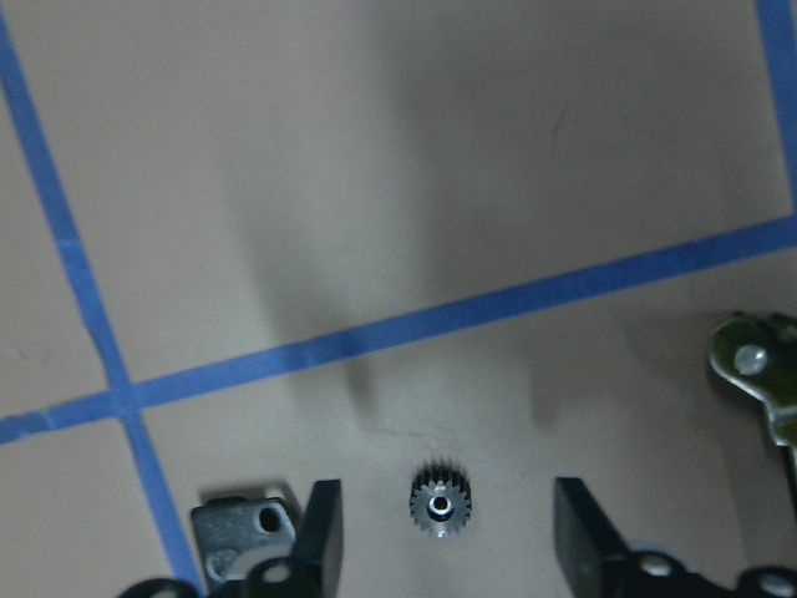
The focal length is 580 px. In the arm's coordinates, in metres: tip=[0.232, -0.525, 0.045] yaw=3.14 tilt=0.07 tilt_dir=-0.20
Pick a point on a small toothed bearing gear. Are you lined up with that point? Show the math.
Small toothed bearing gear: pixel (441, 505)
Spot straight below the gripper: (446, 452)
Gap right in the image ~ -0.003 m
Gap up in the image ~ -0.018 m
Image right, in the arm's axes = (cos(yaw), sin(yaw)) = (cos(3.14), sin(3.14)) = (-1.000, 0.002)
Image up, in the arm's axes = (-sin(yaw), cos(yaw)) = (-0.002, -1.000)
Move = gap right * image right + gap up * image up = -0.003 * (-1.000, 0.002) + (-0.018) * (-0.002, -1.000) = (0.003, 0.018) m
New position = tip + move = (0.232, -0.525) + (0.003, 0.018) = (0.235, -0.507) m
Length of the move = sqrt(0.003**2 + 0.018**2) = 0.018 m
Lined up (within 0.02 m)? 0.018 < 0.02, so yes
